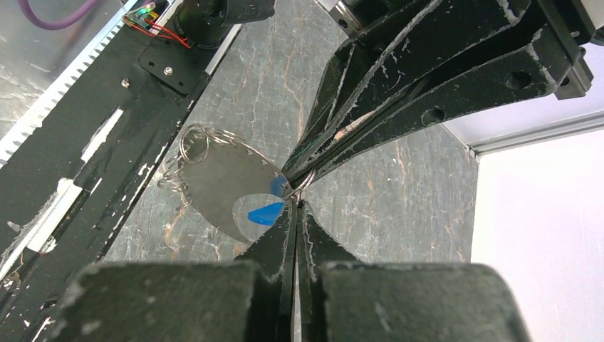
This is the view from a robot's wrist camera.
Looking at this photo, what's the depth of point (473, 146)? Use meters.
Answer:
Approximately 0.888 metres
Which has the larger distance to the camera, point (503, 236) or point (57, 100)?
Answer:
Point (503, 236)
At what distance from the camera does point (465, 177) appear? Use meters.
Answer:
Approximately 0.787 metres
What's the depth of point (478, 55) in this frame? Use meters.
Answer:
Approximately 0.108 metres
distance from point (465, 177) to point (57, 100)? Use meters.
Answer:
Approximately 0.828 metres
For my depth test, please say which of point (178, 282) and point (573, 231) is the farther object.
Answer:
Point (573, 231)
